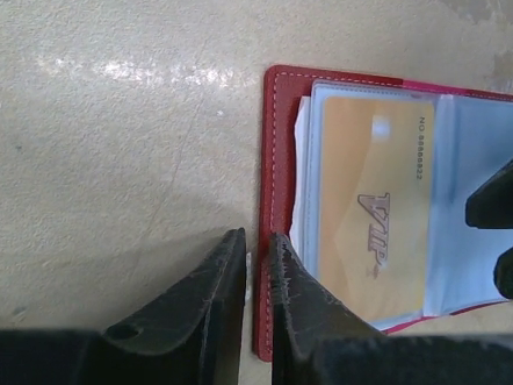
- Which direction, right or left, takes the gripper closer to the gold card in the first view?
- Right
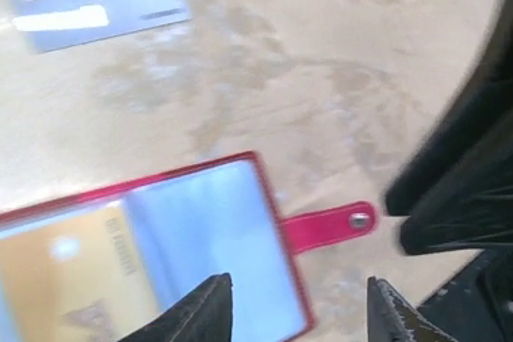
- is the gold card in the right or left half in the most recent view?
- Left
